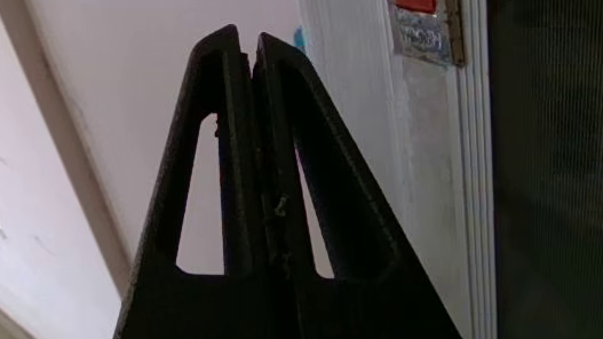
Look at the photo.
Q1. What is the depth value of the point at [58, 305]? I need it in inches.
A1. About 56.5 inches

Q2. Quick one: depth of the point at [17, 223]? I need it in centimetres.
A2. About 131.4 centimetres

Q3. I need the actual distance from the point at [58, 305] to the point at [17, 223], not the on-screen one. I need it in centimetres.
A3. About 20.8 centimetres

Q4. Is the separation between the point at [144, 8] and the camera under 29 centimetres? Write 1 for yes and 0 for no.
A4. 0

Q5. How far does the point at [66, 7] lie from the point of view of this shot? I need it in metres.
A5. About 0.790 metres

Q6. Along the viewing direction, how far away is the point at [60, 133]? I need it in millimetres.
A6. About 961 millimetres

